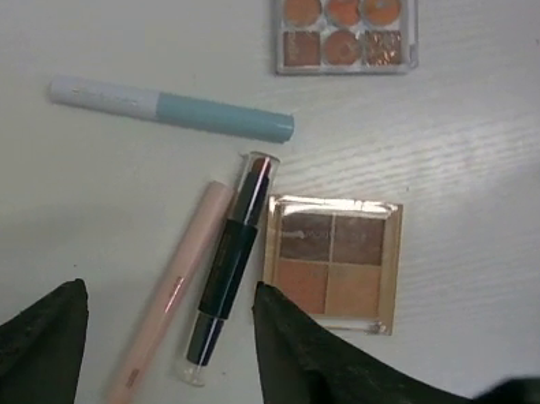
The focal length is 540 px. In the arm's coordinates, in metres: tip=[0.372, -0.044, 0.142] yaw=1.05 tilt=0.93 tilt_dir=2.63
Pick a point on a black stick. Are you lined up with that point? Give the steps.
Black stick: pixel (227, 268)
Going straight down, the gripper lands at: (185, 276)
Gap right in the image ≈ 0.022 m
Gap up in the image ≈ 0.004 m
Image right, in the arm's axes = (cos(yaw), sin(yaw)) = (cos(1.05), sin(1.05)) = (0.498, 0.867)
Image up, in the arm's axes = (-sin(yaw), cos(yaw)) = (-0.867, 0.498)
Move = gap right · image right + gap up · image up = 0.022 · (0.498, 0.867) + 0.004 · (-0.867, 0.498) = (0.007, 0.021) m
Target = tip + move = (0.372, -0.044) + (0.007, 0.021) = (0.379, -0.023) m
Length of the move = √(0.007² + 0.021²) = 0.022 m
Lined up (within 0.02 m)? 0.022 ≥ 0.02, so no
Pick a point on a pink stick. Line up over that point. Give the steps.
Pink stick: pixel (168, 295)
Going straight down, the gripper lands at: (185, 276)
Gap right in the image ≈ -0.008 m
Gap up in the image ≈ -0.009 m
Image right, in the arm's axes = (cos(yaw), sin(yaw)) = (cos(1.05), sin(1.05)) = (0.498, 0.867)
Image up, in the arm's axes = (-sin(yaw), cos(yaw)) = (-0.867, 0.498)
Move = gap right · image right + gap up · image up = -0.008 · (0.498, 0.867) + (-0.009) · (-0.867, 0.498) = (0.004, -0.011) m
Target = tip + move = (0.372, -0.044) + (0.004, -0.011) = (0.376, -0.055) m
Length of the move = √(0.004² + (-0.011)²) = 0.012 m
Lined up before moving (within 0.02 m)? 0.012 < 0.02, so yes
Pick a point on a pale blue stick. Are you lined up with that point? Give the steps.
Pale blue stick: pixel (172, 107)
Going straight down, the gripper lands at: (185, 276)
Gap right in the image ≈ -0.004 m
Gap up in the image ≈ 0.085 m
Image right, in the arm's axes = (cos(yaw), sin(yaw)) = (cos(1.05), sin(1.05)) = (0.498, 0.867)
Image up, in the arm's axes = (-sin(yaw), cos(yaw)) = (-0.867, 0.498)
Move = gap right · image right + gap up · image up = -0.004 · (0.498, 0.867) + 0.085 · (-0.867, 0.498) = (-0.076, 0.039) m
Target = tip + move = (0.372, -0.044) + (-0.076, 0.039) = (0.296, -0.005) m
Length of the move = √((-0.076)² + 0.039²) = 0.085 m
Lined up (within 0.02 m)? 0.085 ≥ 0.02, so no
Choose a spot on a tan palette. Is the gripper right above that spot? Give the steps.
Tan palette: pixel (334, 261)
Going straight down, the gripper lands at: (185, 276)
Gap right in the image ≈ 0.077 m
Gap up in the image ≈ 0.007 m
Image right, in the arm's axes = (cos(yaw), sin(yaw)) = (cos(1.05), sin(1.05)) = (0.498, 0.867)
Image up, in the arm's axes = (-sin(yaw), cos(yaw)) = (-0.867, 0.498)
Move = gap right · image right + gap up · image up = 0.077 · (0.498, 0.867) + 0.007 · (-0.867, 0.498) = (0.032, 0.070) m
Target = tip + move = (0.372, -0.044) + (0.032, 0.070) = (0.404, 0.026) m
Length of the move = √(0.032² + 0.070²) = 0.077 m
Lined up (within 0.02 m)? 0.077 ≥ 0.02, so no
